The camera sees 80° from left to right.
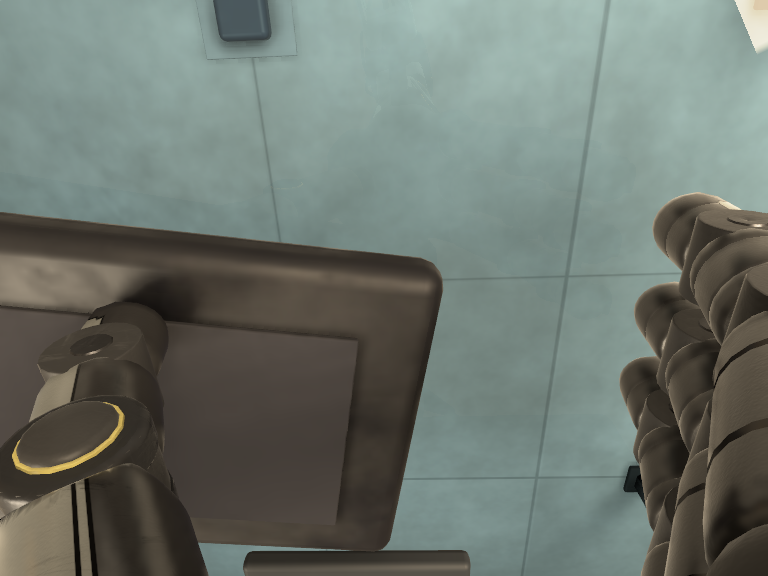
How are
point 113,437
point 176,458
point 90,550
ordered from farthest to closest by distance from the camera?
point 176,458
point 113,437
point 90,550

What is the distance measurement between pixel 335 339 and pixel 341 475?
0.07 meters

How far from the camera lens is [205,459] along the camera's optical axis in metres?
0.19

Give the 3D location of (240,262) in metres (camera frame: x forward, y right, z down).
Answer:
(0.160, -0.050, -0.009)

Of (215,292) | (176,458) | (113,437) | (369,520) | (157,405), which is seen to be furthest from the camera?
(369,520)

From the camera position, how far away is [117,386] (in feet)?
0.37

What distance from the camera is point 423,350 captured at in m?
0.18

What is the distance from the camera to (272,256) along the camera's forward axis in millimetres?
162

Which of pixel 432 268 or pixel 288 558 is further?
pixel 288 558

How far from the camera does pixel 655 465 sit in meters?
0.13

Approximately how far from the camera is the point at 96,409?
96 mm

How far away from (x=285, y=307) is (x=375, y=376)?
4.5 cm

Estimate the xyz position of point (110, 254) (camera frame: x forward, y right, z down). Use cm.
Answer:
(15.6, -9.3, -1.1)

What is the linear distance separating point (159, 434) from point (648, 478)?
0.13 meters

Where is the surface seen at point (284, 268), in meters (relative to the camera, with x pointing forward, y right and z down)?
(0.161, -0.035, -0.007)

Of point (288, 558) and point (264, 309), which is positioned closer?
point (264, 309)

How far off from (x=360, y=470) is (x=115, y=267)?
12.9 centimetres

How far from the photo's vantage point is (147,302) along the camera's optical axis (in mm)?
163

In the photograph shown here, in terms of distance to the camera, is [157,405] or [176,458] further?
[176,458]

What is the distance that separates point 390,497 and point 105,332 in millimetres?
144

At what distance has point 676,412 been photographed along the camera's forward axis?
0.378 feet

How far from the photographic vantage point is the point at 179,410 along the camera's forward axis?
0.18 meters

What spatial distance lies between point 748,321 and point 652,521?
71 millimetres
